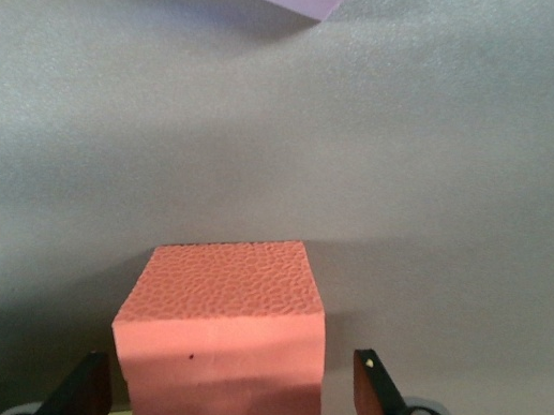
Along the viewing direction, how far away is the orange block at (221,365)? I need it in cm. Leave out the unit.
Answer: 11.6
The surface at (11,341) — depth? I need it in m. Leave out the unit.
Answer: 0.177
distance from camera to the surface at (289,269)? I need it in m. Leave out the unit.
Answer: 0.143
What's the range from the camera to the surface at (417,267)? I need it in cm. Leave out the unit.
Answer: 17.6
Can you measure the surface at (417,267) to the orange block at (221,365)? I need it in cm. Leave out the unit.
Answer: 9.8
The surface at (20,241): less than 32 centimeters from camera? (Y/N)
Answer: Y
